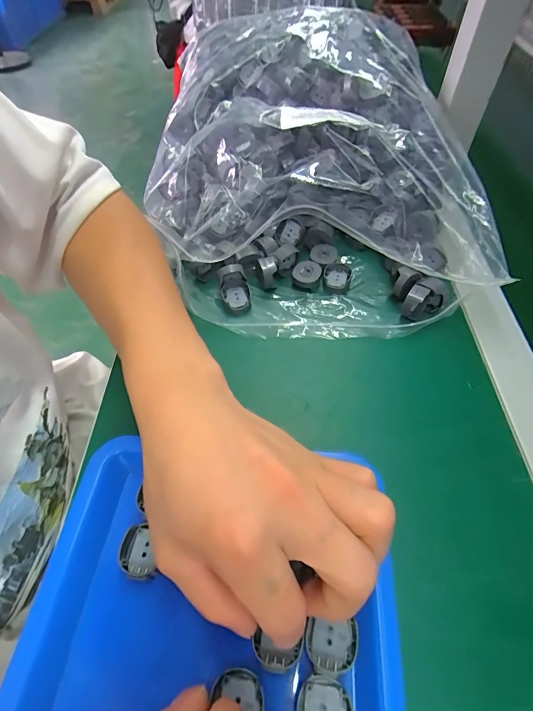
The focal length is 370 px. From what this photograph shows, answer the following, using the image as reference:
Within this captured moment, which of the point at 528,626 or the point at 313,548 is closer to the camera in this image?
the point at 313,548

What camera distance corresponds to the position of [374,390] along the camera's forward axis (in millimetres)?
282

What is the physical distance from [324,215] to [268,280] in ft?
0.263

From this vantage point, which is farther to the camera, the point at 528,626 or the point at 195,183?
the point at 195,183

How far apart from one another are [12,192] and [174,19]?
5.356 ft

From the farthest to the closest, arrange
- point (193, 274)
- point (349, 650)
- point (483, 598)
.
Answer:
point (193, 274)
point (483, 598)
point (349, 650)

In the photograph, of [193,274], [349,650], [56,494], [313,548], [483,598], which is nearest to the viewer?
[313,548]

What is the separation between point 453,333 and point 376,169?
151 mm

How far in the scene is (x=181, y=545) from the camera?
0.507 feet

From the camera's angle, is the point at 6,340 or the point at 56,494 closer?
the point at 6,340

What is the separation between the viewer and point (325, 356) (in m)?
0.299

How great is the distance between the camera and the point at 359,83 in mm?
350

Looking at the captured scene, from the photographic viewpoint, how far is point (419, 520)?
23.2 centimetres

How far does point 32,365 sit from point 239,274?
6.81 inches

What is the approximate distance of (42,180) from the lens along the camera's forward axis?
237 millimetres

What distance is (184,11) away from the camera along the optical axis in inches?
51.20

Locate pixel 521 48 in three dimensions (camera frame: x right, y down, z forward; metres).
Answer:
(0.474, -0.570, 0.689)

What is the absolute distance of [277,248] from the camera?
1.118ft

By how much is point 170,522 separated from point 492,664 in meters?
0.180

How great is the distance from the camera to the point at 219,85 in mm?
383

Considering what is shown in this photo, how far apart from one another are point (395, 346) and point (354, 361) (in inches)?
1.45

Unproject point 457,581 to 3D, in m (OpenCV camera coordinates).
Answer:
(0.108, 0.128, 0.210)

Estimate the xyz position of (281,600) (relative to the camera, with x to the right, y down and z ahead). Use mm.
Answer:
(6, 95, 144)
